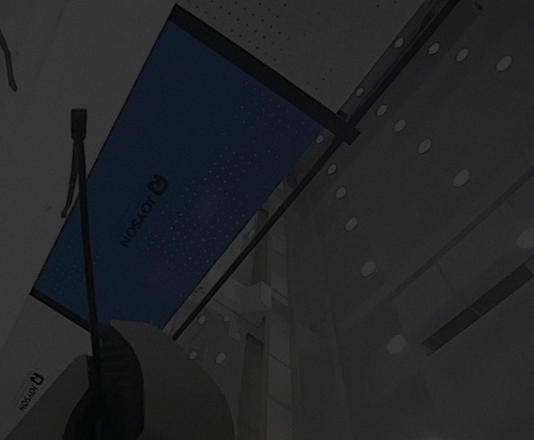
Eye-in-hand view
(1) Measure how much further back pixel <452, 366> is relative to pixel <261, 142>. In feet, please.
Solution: 5.7 ft
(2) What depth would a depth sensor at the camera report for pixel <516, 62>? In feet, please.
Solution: 17.3 ft
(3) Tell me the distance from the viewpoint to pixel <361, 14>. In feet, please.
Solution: 6.9 ft
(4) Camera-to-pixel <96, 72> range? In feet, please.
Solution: 1.1 ft
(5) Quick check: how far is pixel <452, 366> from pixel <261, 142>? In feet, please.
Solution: 8.6 ft
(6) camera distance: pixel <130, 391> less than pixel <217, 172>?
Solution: yes
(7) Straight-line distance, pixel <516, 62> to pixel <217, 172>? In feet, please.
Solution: 13.5 ft
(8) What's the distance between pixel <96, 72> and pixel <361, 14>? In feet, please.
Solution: 6.4 ft
